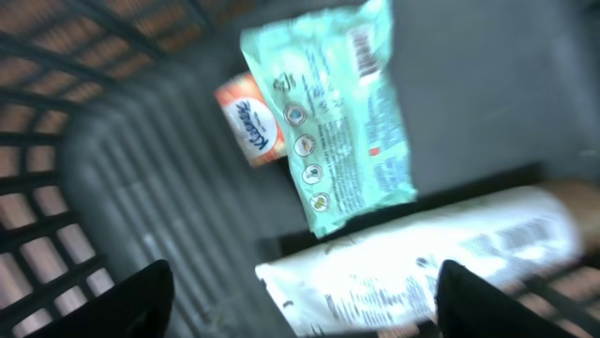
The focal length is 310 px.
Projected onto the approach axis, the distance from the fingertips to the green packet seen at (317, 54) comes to 9.1 cm.
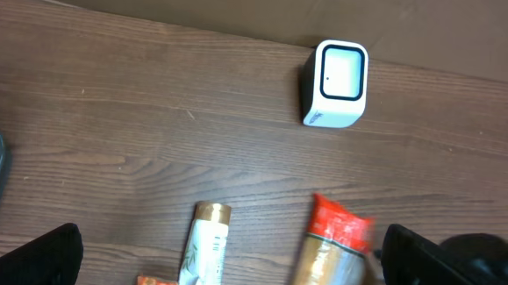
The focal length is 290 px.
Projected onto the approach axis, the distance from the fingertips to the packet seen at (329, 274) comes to 20.8 cm.
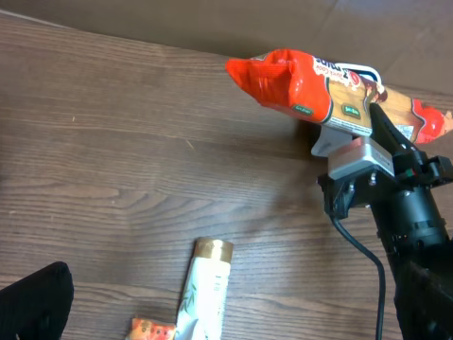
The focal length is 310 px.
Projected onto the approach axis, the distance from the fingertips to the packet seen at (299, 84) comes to 19.8 cm.
